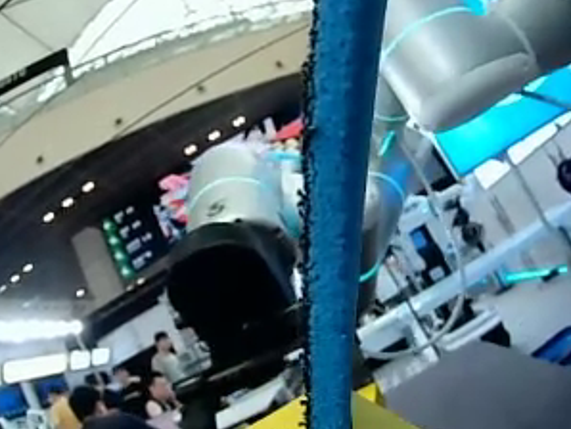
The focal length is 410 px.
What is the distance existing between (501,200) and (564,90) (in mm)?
3431

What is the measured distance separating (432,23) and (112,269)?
7.174 metres

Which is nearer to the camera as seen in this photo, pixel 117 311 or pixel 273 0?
pixel 273 0

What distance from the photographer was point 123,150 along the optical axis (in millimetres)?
6278

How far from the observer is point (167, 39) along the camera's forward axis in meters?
5.777

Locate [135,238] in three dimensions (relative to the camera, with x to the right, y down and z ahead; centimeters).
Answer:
(-265.6, 39.0, 679.4)

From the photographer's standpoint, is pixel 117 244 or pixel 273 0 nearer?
pixel 273 0

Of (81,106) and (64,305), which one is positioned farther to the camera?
(64,305)

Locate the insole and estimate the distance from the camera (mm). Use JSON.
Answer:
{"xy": [347, 154], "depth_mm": 52}

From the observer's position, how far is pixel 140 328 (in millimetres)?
6530

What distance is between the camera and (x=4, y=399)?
478.0cm

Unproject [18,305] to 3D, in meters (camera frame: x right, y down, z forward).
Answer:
(-5.017, 1.562, 6.205)

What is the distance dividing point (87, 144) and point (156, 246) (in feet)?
7.037

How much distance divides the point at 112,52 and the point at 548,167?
6089mm

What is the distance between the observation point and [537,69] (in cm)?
34.3

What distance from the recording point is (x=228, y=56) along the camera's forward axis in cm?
594.6

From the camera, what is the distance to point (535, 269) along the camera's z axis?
12.904 ft

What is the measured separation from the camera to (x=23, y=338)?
561.5 cm
